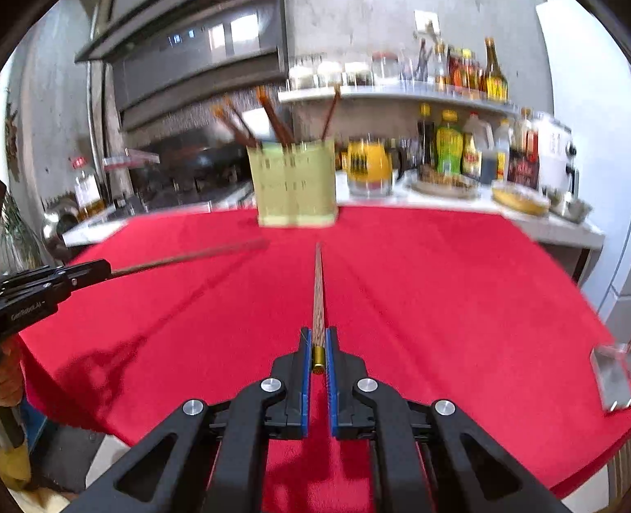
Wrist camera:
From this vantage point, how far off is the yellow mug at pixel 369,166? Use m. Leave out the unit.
0.491
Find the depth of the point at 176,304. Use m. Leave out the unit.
0.251
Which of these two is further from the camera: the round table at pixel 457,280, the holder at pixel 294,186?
holder
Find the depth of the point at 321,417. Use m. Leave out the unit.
0.137
